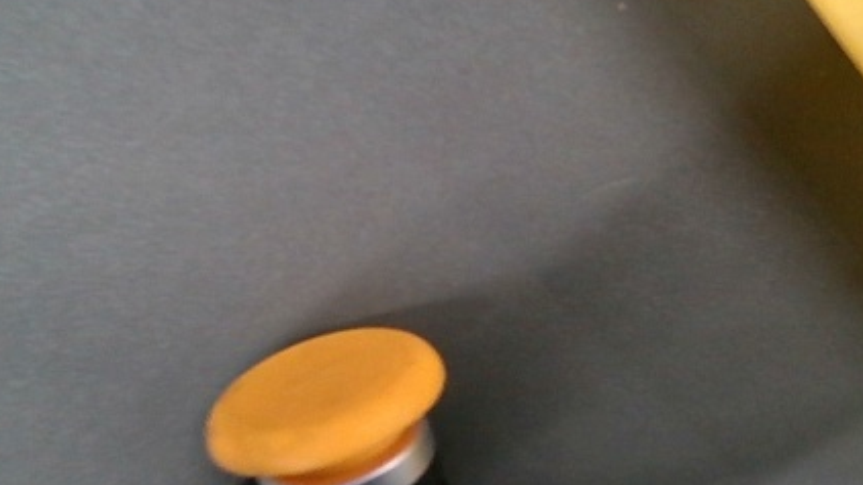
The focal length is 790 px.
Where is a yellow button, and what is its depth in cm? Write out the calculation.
Location: (315, 416)
Endpoints: (213, 460), (441, 358)
Span in pixels = √((441 - 213)² + (460 - 358)²) = 250 px
Actual span ≈ 3.7 cm
Depth = focal length × actual span / span in pixels = 790 × 3.7 / 250 = 11.7 cm
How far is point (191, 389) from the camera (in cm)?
14.1
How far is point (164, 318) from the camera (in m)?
0.137
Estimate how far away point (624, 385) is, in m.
0.148
